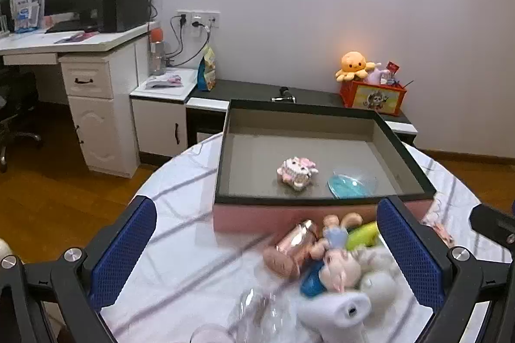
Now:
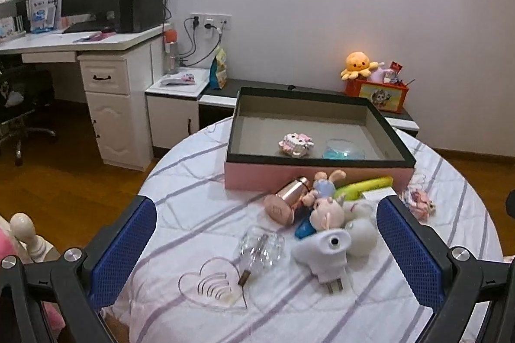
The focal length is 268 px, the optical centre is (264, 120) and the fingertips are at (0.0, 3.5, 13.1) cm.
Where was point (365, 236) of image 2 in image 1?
[384, 295]
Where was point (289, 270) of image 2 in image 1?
[295, 336]
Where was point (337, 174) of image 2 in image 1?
[351, 219]
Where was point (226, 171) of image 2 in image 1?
[215, 212]
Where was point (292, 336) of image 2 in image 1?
out of view
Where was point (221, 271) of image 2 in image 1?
[215, 341]
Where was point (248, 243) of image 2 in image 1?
[246, 309]
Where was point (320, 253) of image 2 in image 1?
[335, 326]
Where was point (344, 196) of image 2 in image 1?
[360, 246]
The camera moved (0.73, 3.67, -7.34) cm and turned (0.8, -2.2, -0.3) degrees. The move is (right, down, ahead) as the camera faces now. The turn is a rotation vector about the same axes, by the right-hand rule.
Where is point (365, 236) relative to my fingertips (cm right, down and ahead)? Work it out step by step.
In image 1: (384, 295)
Lens distortion: too large to triangulate
Depth ≈ 25.5 cm
Right of the camera ≈ 10.9 cm
Down from the camera ≈ 12.6 cm
Offset = (right, down, depth) - fingertips = (10.9, 12.6, 25.5) - (0.0, 3.5, 13.1) = (10.9, 9.1, 12.4) cm
Between the fingers? no
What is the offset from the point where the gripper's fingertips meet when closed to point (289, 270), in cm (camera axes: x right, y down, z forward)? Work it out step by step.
In image 1: (295, 336)
Lens distortion: too large to triangulate
Depth ≈ 24.8 cm
Right of the camera ≈ 2.6 cm
Down from the camera ≈ 15.8 cm
Offset = (right, down, depth) - fingertips = (2.6, 15.8, 24.8) - (0.0, 3.5, 13.1) = (2.6, 12.3, 11.7) cm
Between the fingers? no
